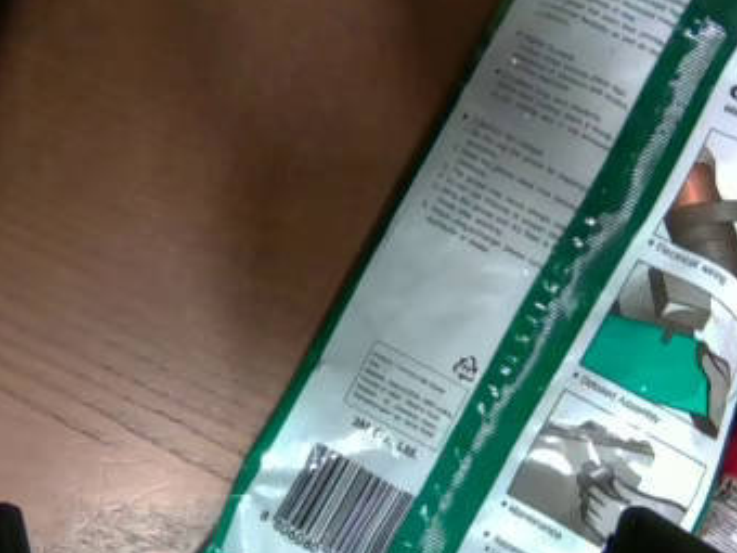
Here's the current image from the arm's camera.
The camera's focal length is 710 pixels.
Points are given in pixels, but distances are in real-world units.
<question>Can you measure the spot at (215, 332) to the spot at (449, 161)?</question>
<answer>95 mm</answer>
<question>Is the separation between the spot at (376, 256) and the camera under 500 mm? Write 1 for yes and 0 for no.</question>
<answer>1</answer>
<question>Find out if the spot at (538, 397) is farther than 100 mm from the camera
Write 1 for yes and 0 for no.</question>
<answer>1</answer>
